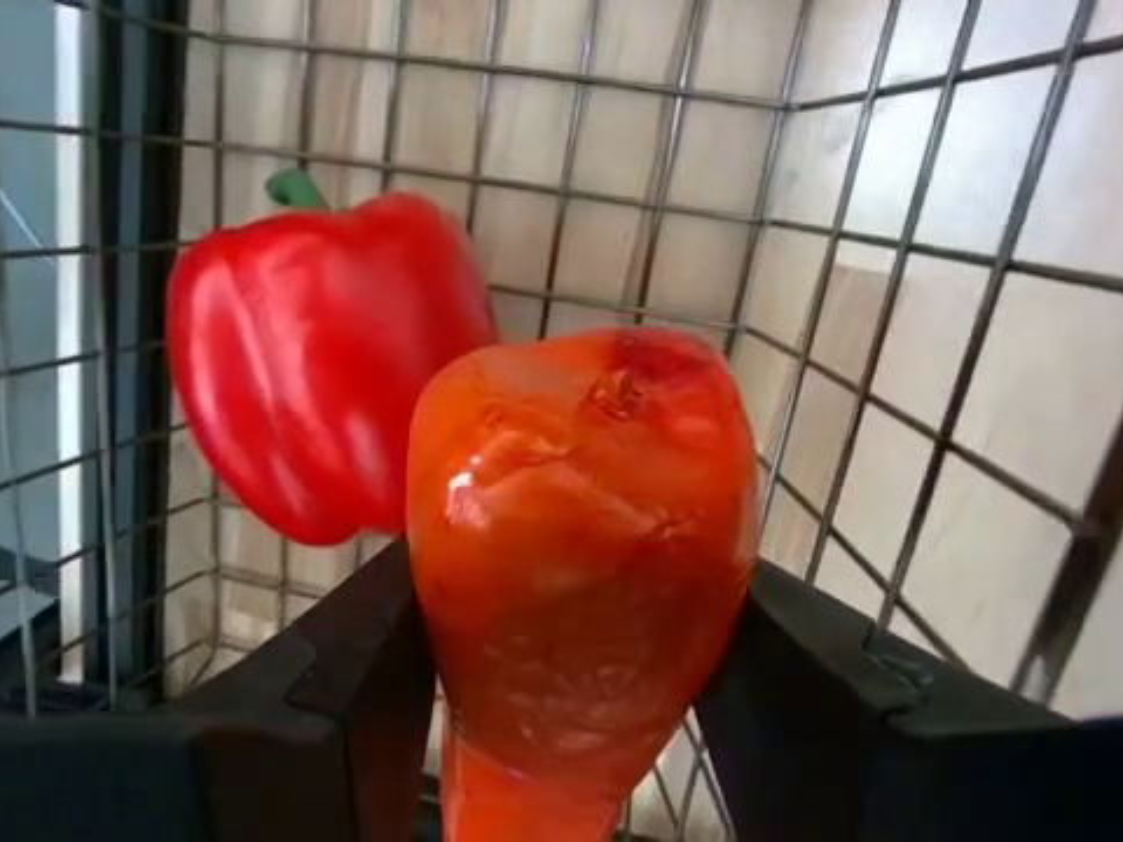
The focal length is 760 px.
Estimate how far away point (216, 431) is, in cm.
16.9
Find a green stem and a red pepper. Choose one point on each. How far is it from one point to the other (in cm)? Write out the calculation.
Green stem: at (293, 190), depth ≈ 20.5 cm
Red pepper: at (326, 300), depth ≈ 15.7 cm
Gap across the image ≈ 4.3 cm
Depth gap = 20.5 - 15.7 = 4.8 cm
Total distance = √(gap across the image² + depth gap²) = √(4.3² + 4.8²) = 6.4 cm
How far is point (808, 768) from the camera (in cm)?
6.6
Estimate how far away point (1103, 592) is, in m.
0.213
